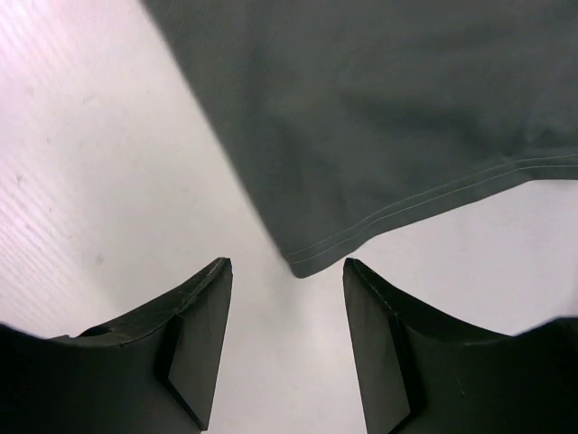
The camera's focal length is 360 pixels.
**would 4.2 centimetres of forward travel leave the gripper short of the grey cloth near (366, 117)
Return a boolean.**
true

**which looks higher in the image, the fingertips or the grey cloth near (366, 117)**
the grey cloth near (366, 117)

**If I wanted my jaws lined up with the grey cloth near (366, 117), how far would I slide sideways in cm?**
right by 4.0

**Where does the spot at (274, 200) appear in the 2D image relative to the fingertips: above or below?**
above

